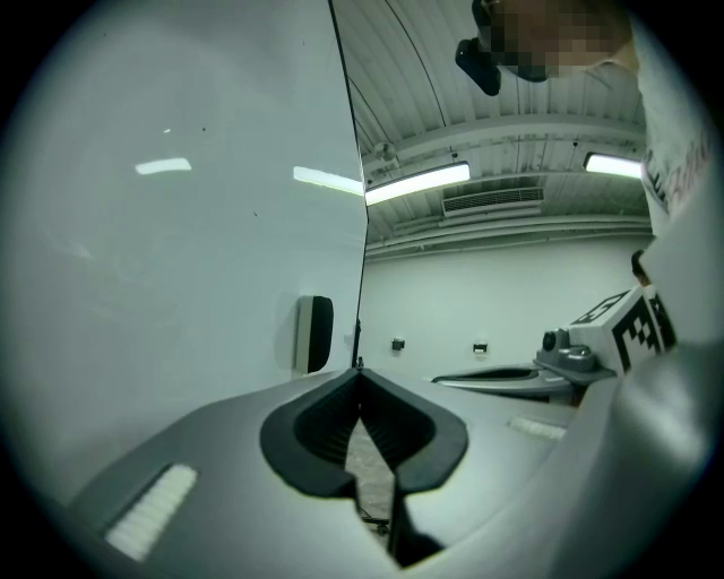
Question: In three-dimensional space, how far apart are the spot at column 411, row 314 and the spot at column 362, row 209? In meters, please. No need to be exact.
Answer: 2.0

Question: Which has more distance from the camera: the spot at column 362, row 209 or the spot at column 252, row 282?
Answer: spot at column 362, row 209

Question: If you measured straight from the spot at column 402, row 266 to the spot at column 453, row 245 with a ruler, what would you get? In meters, please. No need to be exact.
Answer: 0.8

Question: Would you say the spot at column 373, row 261 lies more than 2 m from where the camera is?
Answer: yes

Question: How do the spot at column 453, row 245 and the spot at column 402, row 266 compare, which is closer to the camera?
Answer: spot at column 453, row 245

